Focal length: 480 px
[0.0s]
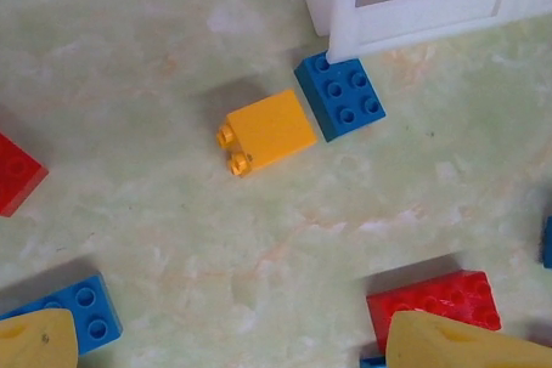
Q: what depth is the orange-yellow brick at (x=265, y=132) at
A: I'd estimate 244 mm.
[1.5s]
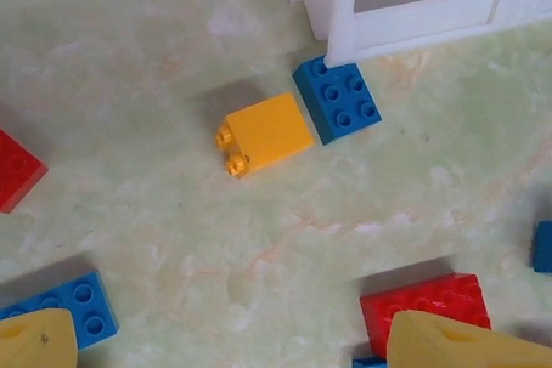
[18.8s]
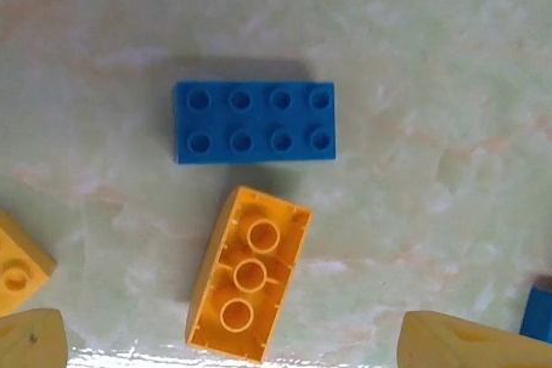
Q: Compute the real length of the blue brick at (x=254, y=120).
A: 65 mm.
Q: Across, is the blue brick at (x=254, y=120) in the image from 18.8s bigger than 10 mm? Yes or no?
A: Yes
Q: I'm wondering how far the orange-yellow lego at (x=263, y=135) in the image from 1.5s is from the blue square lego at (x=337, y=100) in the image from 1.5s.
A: Roughly 52 mm in a straight line.
